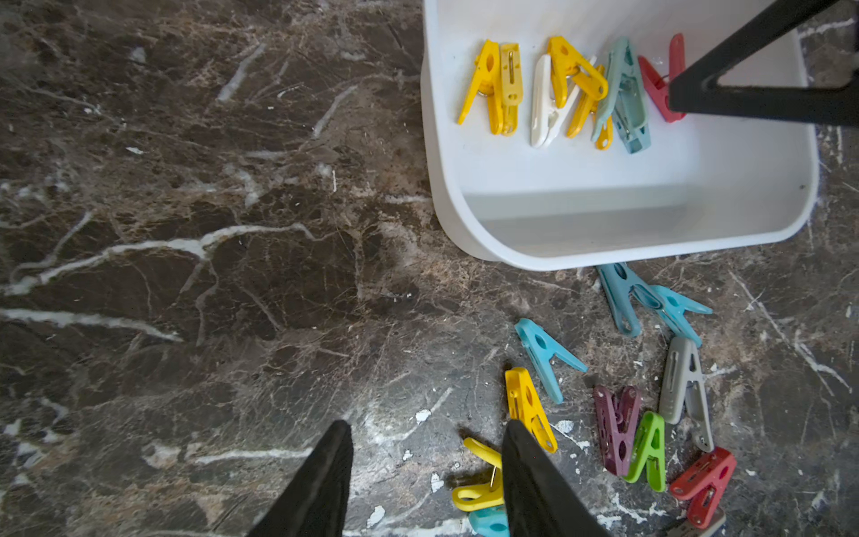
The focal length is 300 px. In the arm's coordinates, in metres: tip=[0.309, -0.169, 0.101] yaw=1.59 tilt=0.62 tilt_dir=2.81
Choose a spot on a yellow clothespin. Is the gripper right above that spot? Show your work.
Yellow clothespin: pixel (523, 401)
Spot straight below the gripper: (390, 373)
Gap right in the image: about 0.080 m
Gap up in the image: about -0.017 m
Image right, in the arm's axes = (cos(yaw), sin(yaw)) = (cos(1.59), sin(1.59)) = (-0.019, 1.000)
Image up, in the arm's axes = (-sin(yaw), cos(yaw)) = (-1.000, -0.019)
Move = gap right * image right + gap up * image up = 0.080 * (-0.019, 1.000) + (-0.017) * (-1.000, -0.019) = (0.015, 0.080) m
New position = tip + move = (0.309, -0.169) + (0.015, 0.080) = (0.324, -0.089) m
Length of the move = sqrt(0.015^2 + 0.080^2) = 0.081 m
Lined up (within 0.02 m)? 0.081 >= 0.02, so no
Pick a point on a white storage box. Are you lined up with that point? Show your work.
White storage box: pixel (562, 206)
Spot straight below the gripper: (390, 373)
Gap right in the image: about 0.121 m
Gap up in the image: about 0.104 m
Image right, in the arm's axes = (cos(yaw), sin(yaw)) = (cos(1.59), sin(1.59)) = (-0.019, 1.000)
Image up, in the arm's axes = (-sin(yaw), cos(yaw)) = (-1.000, -0.019)
Move = gap right * image right + gap up * image up = 0.121 * (-0.019, 1.000) + 0.104 * (-1.000, -0.019) = (-0.106, 0.119) m
New position = tip + move = (0.309, -0.169) + (-0.106, 0.119) = (0.203, -0.050) m
Length of the move = sqrt((-0.106)^2 + 0.119^2) = 0.159 m
Lined up (within 0.02 m)? 0.159 >= 0.02, so no
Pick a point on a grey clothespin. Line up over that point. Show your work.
Grey clothespin: pixel (684, 375)
Spot straight below the gripper: (390, 373)
Gap right in the image: about 0.210 m
Gap up in the image: about -0.010 m
Image right, in the arm's axes = (cos(yaw), sin(yaw)) = (cos(1.59), sin(1.59)) = (-0.019, 1.000)
Image up, in the arm's axes = (-sin(yaw), cos(yaw)) = (-1.000, -0.019)
Move = gap right * image right + gap up * image up = 0.210 * (-0.019, 1.000) + (-0.010) * (-1.000, -0.019) = (0.006, 0.210) m
New position = tip + move = (0.309, -0.169) + (0.006, 0.210) = (0.315, 0.041) m
Length of the move = sqrt(0.006^2 + 0.210^2) = 0.210 m
Lined up before moving (within 0.02 m)? 0.210 >= 0.02, so no
